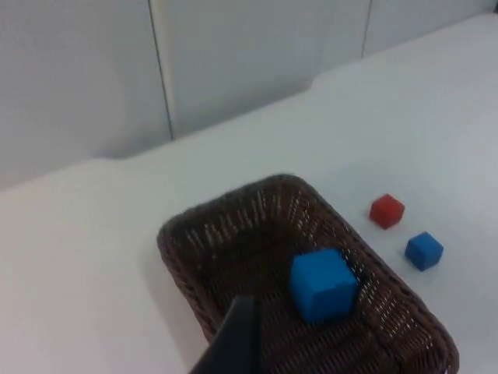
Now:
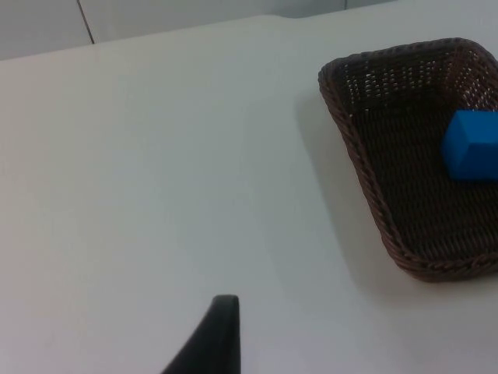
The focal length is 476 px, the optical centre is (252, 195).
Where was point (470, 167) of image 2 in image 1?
[320, 311]
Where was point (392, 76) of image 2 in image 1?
[230, 221]
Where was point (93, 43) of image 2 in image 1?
out of view
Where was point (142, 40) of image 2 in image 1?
out of view
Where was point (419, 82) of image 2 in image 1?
[256, 219]
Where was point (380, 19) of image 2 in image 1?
[207, 148]
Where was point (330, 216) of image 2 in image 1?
out of view
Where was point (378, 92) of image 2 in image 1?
[220, 238]
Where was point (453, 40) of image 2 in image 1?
[276, 178]
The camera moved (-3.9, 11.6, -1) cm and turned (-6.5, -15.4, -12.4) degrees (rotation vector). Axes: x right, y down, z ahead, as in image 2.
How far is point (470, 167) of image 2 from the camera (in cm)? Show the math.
Match in image 1: (320, 311)
Lens distortion: small
With the camera's turn undone = (320, 311) rotated by (6.5, 15.4, 12.4) degrees = (432, 288)
Shift in y = 288 − 167 = 121 px
Pixels from centre = 288 − 195 = 93 px
Depth = (focal length × move down − pixels from centre × move ahead) ÷ shift = (476 × 11.6 − 93 × (-1)) ÷ 121 = (5521.6 − (-93)) ÷ 121 = 5614.6 ÷ 121 = 46.4 cm
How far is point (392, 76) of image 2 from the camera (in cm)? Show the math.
Match in image 1: (230, 221)
Lens distortion: small
With the camera's turn undone = (230, 221) rotated by (6.5, 15.4, 12.4) degrees = (360, 176)
Shift in y = 176 − 76 = 100 px
Pixels from centre = 176 − 195 = -19 px
Depth = (focal length × move down − pixels from centre × move ahead) ÷ shift = (476 × 11.6 − (-19) × (-1)) ÷ 100 = (5521.6 − 19) ÷ 100 = 5502.6 ÷ 100 = 55.0 cm
